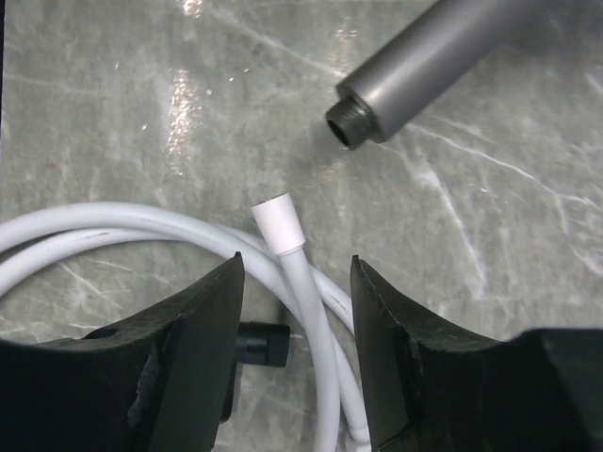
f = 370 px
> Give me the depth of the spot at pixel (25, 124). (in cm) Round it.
Looks like 22 cm.
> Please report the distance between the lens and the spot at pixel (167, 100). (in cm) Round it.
Depth: 22 cm.
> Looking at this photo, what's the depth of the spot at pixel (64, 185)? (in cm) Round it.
22 cm or so.
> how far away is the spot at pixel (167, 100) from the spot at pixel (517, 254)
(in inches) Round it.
Approximately 10 in.
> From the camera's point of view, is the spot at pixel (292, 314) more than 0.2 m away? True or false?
True
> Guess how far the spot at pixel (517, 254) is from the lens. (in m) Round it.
0.25 m from the camera.
